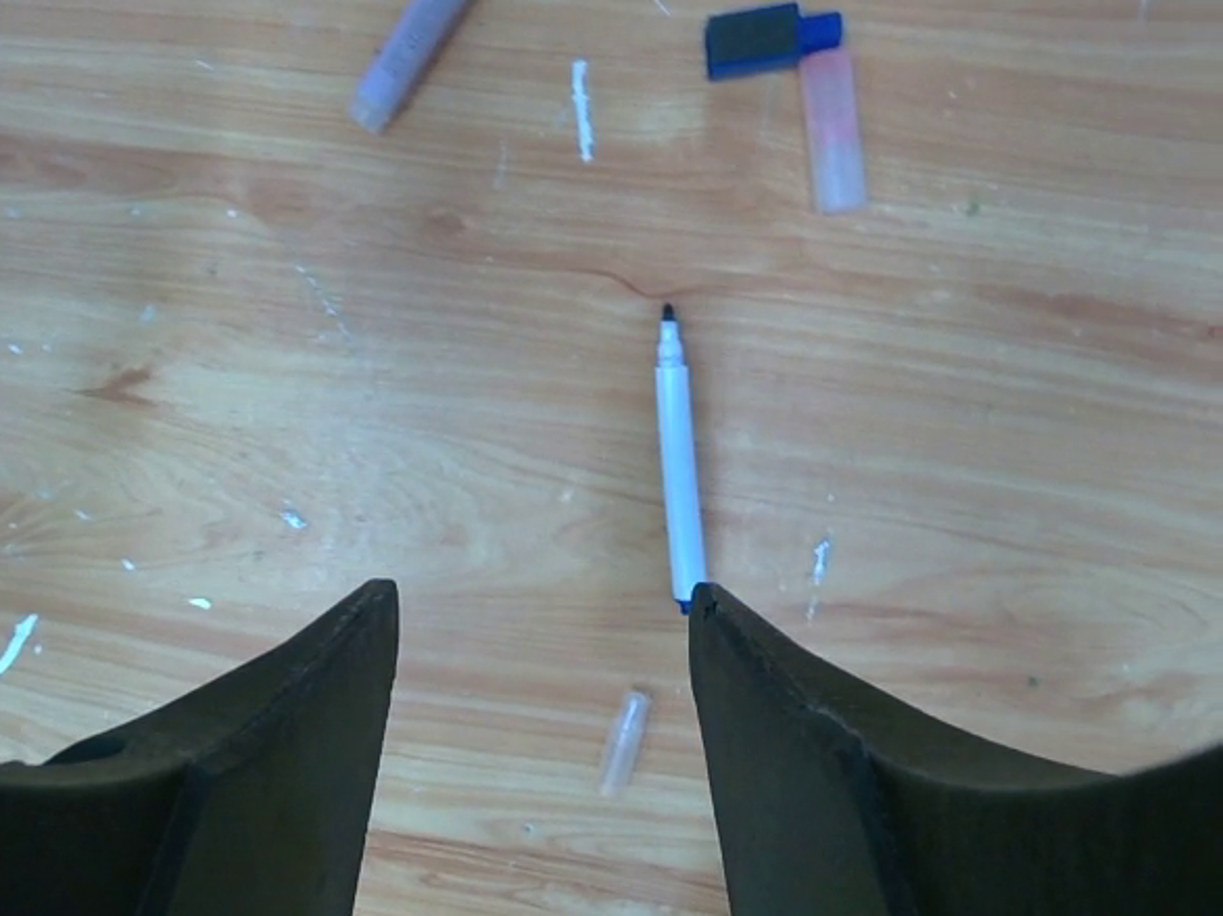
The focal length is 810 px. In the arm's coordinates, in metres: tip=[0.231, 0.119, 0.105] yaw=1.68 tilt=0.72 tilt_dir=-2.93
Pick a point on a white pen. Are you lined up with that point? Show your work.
White pen: at (673, 374)
Where the gripper would land if lowered straight down: (556, 513)
Gap right in the image ≈ 0.033 m
Gap up in the image ≈ 0.042 m
Image right, in the arm's axes = (cos(yaw), sin(yaw)) = (cos(1.68), sin(1.68)) = (-0.109, 0.994)
Image up, in the arm's axes = (-sin(yaw), cos(yaw)) = (-0.994, -0.109)
Move = gap right · image right + gap up · image up = 0.033 · (-0.109, 0.994) + 0.042 · (-0.994, -0.109) = (-0.045, 0.028) m
Goal = tip + move = (0.231, 0.119) + (-0.045, 0.028) = (0.186, 0.147) m
Distance to move = √((-0.045)² + 0.028²) = 0.053 m
Lined up (within 0.02 m)? 0.053 ≥ 0.02, so no
